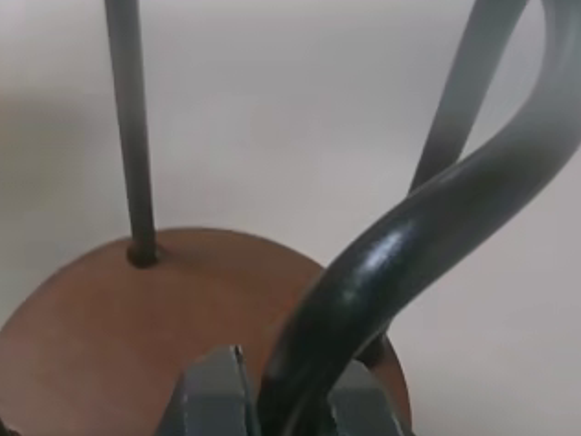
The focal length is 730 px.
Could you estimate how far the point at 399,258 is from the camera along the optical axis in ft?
0.213

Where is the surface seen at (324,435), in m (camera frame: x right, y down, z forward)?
(0.003, 0.022, 0.071)

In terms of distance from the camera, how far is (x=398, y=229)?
0.066 m

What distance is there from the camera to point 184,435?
6.8 centimetres

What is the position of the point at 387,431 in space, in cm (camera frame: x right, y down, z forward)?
(0.9, 2.1, 7.1)

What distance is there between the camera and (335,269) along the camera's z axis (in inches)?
2.69

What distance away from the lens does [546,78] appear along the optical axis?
0.072m

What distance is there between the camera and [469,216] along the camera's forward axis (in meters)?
0.065

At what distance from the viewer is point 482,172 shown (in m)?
0.065

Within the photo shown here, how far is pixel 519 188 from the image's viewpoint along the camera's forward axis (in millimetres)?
66

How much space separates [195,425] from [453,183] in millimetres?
33

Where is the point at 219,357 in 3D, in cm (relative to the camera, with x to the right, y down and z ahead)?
(-0.8, 1.6, 8.3)

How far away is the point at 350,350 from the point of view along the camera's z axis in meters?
0.068
